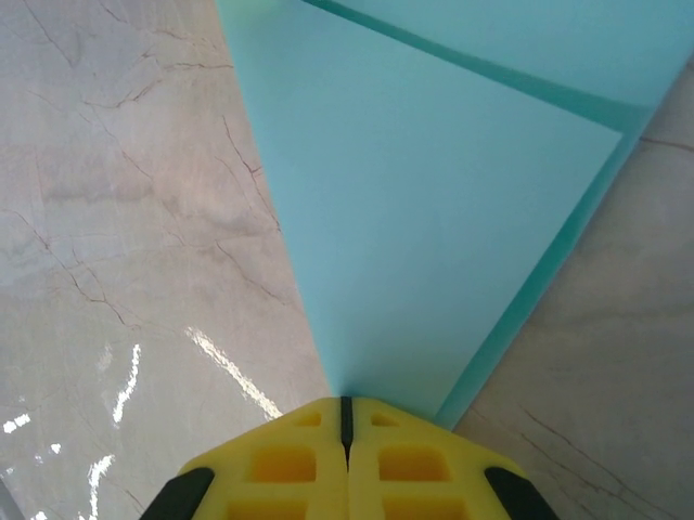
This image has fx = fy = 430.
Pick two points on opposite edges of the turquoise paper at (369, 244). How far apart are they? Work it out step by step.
Real span ≈ 7.0 cm
Edge pixels: (326, 373), (439, 43)
Span in the image = sqrt((439 - 326)^2 + (373 - 43)^2) = 349 px
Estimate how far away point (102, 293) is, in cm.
14.4
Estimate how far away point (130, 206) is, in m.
0.128
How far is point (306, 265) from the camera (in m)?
0.095
